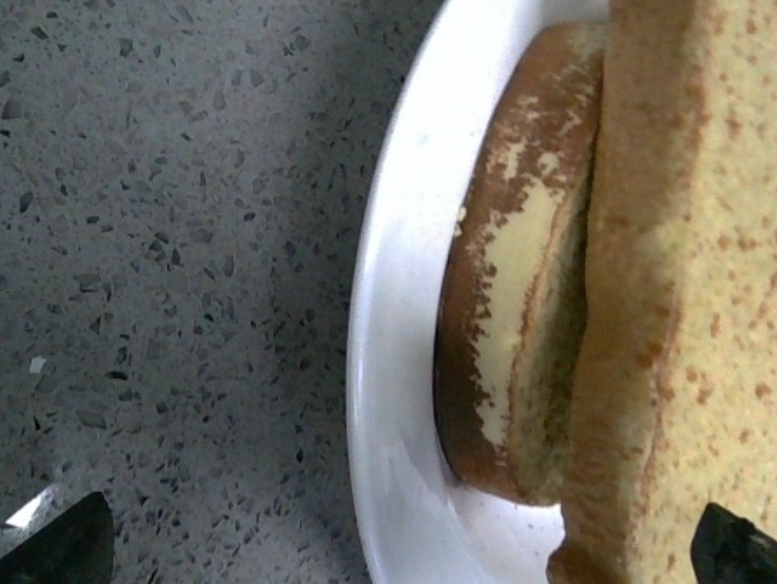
<question>The gripper should point straight at the plate located at [453, 553]. How far must it move in each in-plane direction? (in meters) Digits only. Use signs: + is right and up.</question>
<answer>(0.014, -0.030)</answer>
<question>With a tolerance of 0.02 m, is the gripper pointed at the slice located at [513, 292]? Write 1 for yes and 0 for no.</question>
<answer>0</answer>
<question>So how far away from us is the plate located at [453, 553] in this picture? (in meters) Digits only.</question>
<answer>0.140</answer>
<question>Say the depth of the slice located at [513, 292]. (in meters) Digits only.</question>
<answer>0.122</answer>
